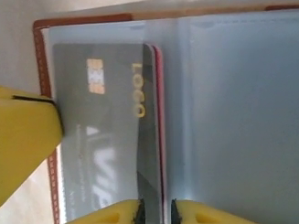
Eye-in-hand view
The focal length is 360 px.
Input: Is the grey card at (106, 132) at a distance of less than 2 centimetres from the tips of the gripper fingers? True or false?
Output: False
